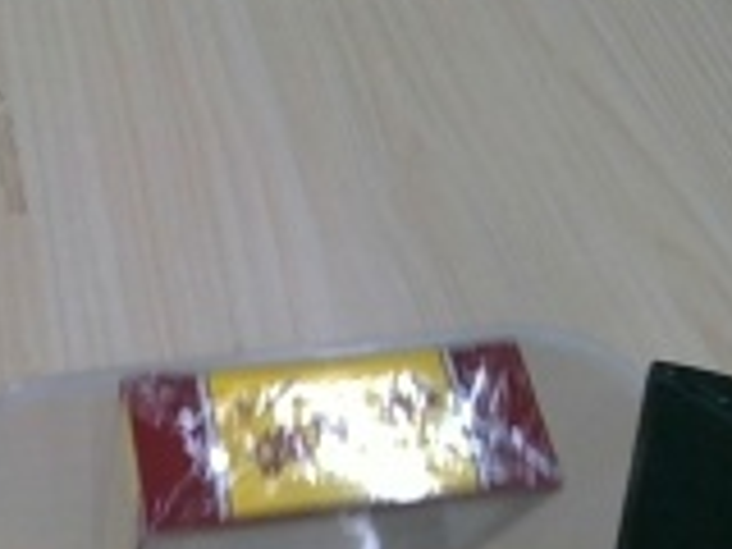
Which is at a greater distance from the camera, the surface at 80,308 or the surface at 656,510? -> The surface at 80,308
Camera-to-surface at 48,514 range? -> 7.8 inches
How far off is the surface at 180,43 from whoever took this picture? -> 13.3 inches
